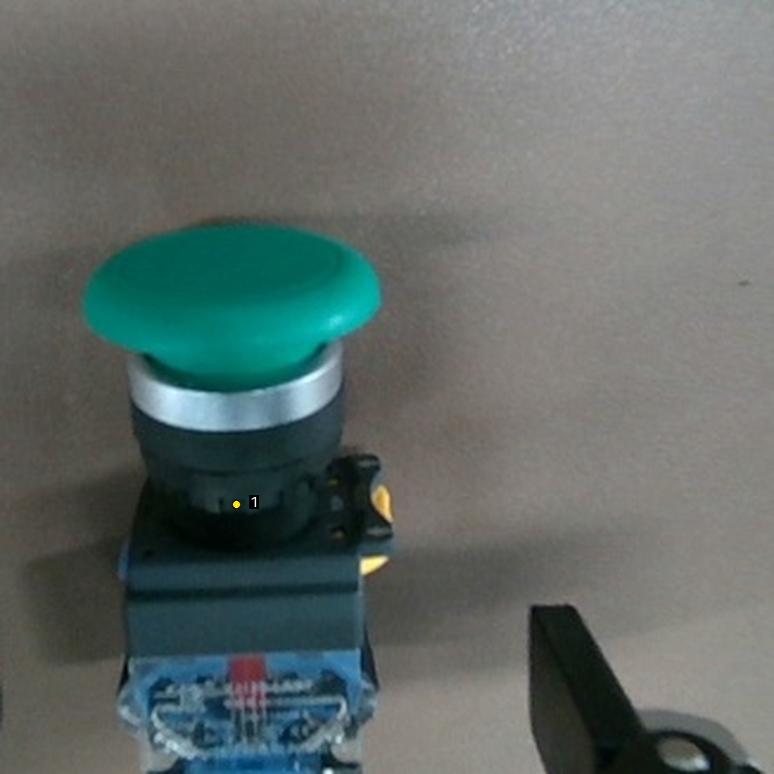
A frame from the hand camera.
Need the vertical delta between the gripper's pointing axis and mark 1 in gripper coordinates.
Offset is 1.4 inches up.
